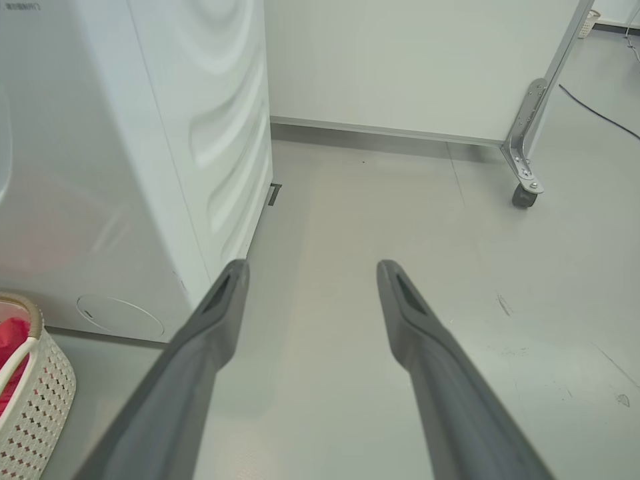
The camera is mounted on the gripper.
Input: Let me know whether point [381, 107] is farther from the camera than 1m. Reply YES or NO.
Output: NO.
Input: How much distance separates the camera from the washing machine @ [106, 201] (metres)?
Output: 0.270m.
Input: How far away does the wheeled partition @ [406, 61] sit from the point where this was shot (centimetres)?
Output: 76.0cm.
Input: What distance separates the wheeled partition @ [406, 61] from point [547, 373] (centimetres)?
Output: 67.0cm.
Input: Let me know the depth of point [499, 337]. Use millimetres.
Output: 526mm.
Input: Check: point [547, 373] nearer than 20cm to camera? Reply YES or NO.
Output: NO.
